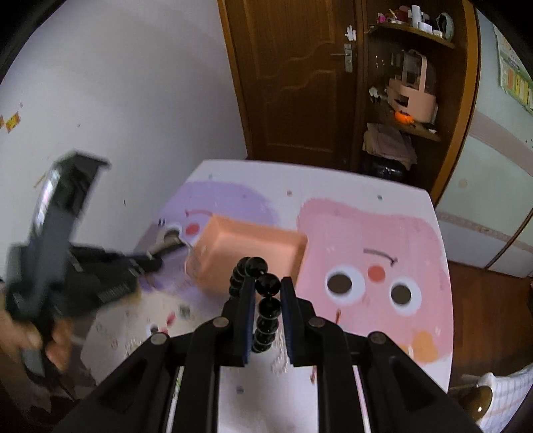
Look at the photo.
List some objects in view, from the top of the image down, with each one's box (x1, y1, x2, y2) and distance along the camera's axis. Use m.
- wooden corner shelf: [374, 102, 441, 142]; 0.657 m
- orange plastic tray: [188, 215, 307, 294]; 0.384 m

